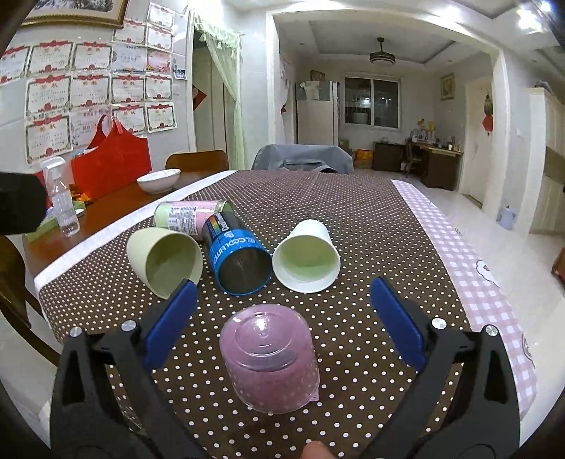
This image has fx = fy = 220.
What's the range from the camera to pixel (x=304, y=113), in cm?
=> 351.1 cm
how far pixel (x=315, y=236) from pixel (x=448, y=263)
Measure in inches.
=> 8.9 in
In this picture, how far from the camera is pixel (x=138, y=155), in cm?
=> 85.3 cm
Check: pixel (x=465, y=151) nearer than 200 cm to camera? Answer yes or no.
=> no
